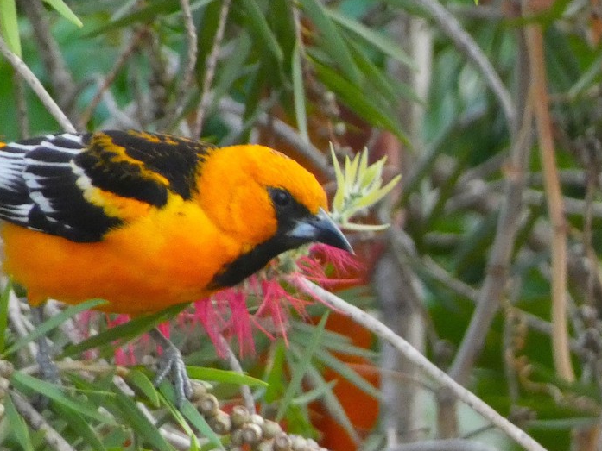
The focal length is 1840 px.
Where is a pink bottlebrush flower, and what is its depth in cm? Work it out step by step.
Position in the image: (247, 307)
Endpoints: (115, 356), (358, 263)
Apparent span = √((358 − 115)² + (356 − 263)²) = 260 px
True span ≈ 9.8 cm
Depth = focal length × true span ÷ apparent span = 1840 × 9.8 ÷ 260 = 69.4 cm
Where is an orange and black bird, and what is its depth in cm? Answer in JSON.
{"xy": [125, 210], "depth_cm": 71.0}
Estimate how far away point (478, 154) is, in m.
0.939
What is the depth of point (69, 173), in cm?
72.4
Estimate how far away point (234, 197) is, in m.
0.711
